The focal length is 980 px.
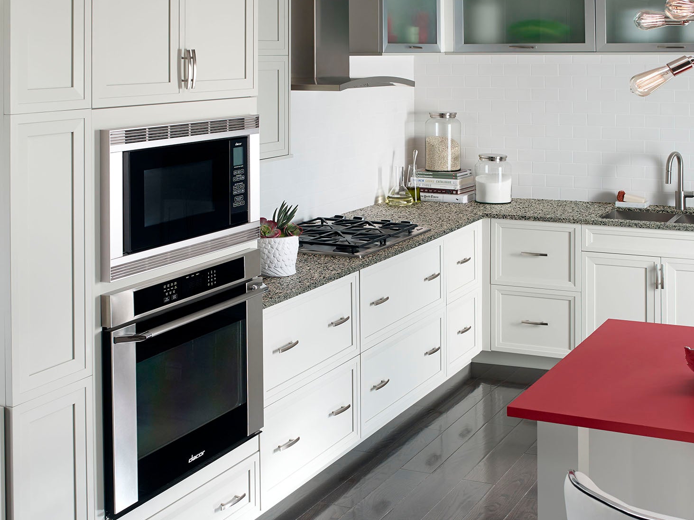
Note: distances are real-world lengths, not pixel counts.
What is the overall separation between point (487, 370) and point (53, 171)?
368 cm

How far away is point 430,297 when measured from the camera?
494cm

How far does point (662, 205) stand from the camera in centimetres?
556

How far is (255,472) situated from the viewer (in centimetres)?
353

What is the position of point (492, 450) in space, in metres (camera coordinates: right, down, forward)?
(0.68, 0.89, 4.51)

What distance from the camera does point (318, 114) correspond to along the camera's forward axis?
16.6ft

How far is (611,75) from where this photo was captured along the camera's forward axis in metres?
5.59

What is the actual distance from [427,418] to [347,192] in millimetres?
1334

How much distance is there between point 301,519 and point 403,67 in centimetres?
318

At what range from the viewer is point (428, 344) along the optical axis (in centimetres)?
497

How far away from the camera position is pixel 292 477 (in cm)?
377

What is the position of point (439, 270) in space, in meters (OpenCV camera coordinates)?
(0.47, 0.05, 5.02)

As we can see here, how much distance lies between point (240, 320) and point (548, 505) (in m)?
1.25

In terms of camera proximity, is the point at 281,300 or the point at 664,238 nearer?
the point at 281,300

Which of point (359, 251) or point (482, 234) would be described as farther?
point (482, 234)

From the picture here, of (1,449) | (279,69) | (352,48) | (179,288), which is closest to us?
(1,449)

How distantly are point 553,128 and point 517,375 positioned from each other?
1.48 m

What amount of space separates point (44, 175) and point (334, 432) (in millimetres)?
1942

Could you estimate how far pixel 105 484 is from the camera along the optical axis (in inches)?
110

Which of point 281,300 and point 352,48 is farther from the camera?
point 352,48

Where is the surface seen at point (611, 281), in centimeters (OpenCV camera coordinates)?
(142, 12, 521)

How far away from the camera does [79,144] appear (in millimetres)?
2623

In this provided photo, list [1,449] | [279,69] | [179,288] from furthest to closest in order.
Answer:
[279,69], [179,288], [1,449]
